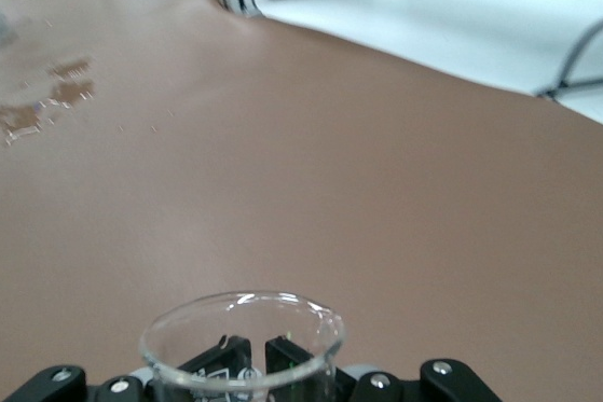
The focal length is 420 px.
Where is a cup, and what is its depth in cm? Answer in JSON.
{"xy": [242, 361], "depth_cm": 13.3}
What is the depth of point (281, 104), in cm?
43.8
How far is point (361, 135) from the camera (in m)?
0.371
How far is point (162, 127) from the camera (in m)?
0.446
